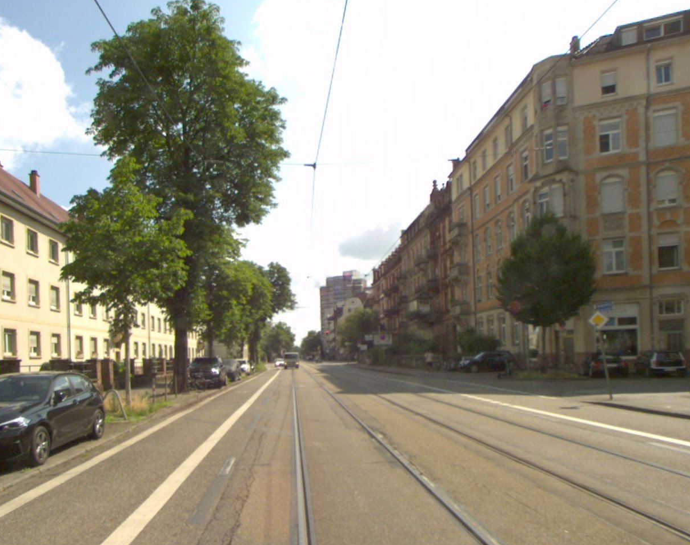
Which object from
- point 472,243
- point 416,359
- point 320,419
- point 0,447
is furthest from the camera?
point 472,243

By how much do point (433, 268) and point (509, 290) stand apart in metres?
33.5

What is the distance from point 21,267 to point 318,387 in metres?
17.7

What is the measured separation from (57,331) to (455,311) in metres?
36.2

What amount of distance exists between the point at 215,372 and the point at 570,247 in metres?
19.8

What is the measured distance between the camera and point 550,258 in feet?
97.4

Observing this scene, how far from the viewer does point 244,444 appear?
941 centimetres

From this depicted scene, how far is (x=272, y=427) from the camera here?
11781 millimetres

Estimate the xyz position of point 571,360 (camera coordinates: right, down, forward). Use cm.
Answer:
(1341, 550, 3239)

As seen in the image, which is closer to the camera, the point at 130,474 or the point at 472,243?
the point at 130,474

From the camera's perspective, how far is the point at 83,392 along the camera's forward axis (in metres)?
9.78

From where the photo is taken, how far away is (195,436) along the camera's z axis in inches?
419

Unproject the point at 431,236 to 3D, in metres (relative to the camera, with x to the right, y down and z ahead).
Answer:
(9.99, -3.87, 65.50)

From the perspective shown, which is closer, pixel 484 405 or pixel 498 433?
pixel 498 433

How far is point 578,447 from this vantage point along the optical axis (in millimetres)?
8759

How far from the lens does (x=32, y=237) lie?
2966cm

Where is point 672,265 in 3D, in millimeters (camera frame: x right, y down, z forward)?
(22101, -77, 38833)

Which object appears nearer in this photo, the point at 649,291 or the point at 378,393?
the point at 378,393

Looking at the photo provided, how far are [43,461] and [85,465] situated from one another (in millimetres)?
751

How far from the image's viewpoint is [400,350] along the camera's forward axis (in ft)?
186

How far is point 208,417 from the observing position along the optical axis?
14080 mm

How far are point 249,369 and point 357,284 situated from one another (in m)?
14.4

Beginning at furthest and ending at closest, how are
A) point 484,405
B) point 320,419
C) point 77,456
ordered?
point 484,405
point 320,419
point 77,456
